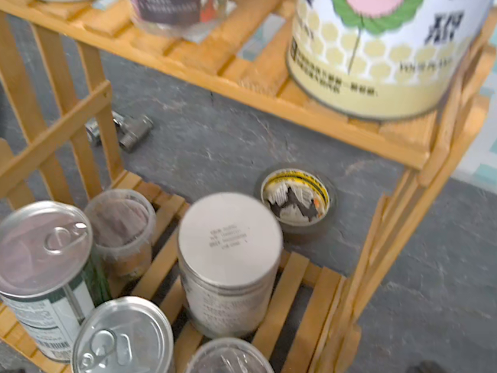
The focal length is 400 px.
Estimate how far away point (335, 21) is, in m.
0.150
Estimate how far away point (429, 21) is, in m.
0.136
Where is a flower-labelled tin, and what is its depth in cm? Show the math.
Pixel: (36, 261)
Edge pixels: (9, 215), (88, 315)
Size in pixels = sqrt((88 - 9)^2 + (315 - 215)^2) = 127 px
Real size ≈ 9.2 cm
Distance = focal length * real size / size in pixels = 400 * 9.2 / 127 = 29.0 cm
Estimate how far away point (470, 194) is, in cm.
51.8
